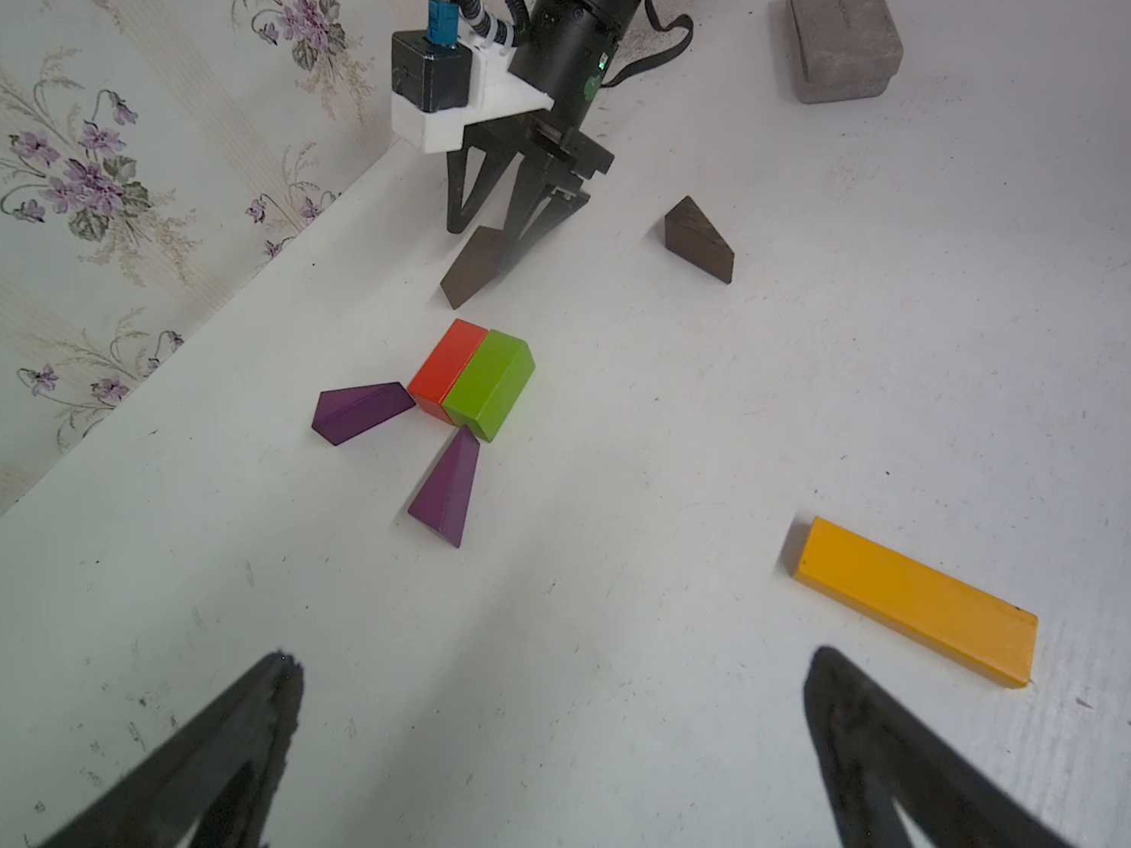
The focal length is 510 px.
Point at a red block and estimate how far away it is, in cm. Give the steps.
Location: (431, 384)
Opposite edges: (427, 412), (463, 321)
Span in the image = √((463 − 427)² + (412 − 321)²) = 98 px
Physical span ≈ 6.3 cm
Depth = focal length × physical span ÷ span in the image = 510 × 6.3 ÷ 98 = 32.8 cm
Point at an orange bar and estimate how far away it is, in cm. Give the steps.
Location: (942, 612)
Opposite edges: (906, 635), (936, 570)
Span in the image = √((936 − 906)² + (635 − 570)²) = 72 px
Physical span ≈ 3.1 cm
Depth = focal length × physical span ÷ span in the image = 510 × 3.1 ÷ 72 = 22.0 cm
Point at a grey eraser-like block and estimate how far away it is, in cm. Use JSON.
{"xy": [851, 49], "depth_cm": 40.7}
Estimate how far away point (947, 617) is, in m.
0.225
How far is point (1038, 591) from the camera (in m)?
0.234
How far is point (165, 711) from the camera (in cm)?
29.0
